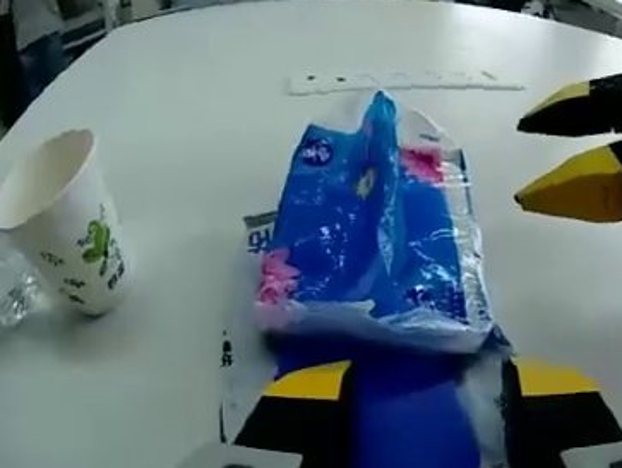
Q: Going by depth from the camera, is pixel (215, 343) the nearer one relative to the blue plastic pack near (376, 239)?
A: no
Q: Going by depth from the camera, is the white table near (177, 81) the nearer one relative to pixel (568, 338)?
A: no
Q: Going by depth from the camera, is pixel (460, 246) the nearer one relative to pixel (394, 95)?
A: yes
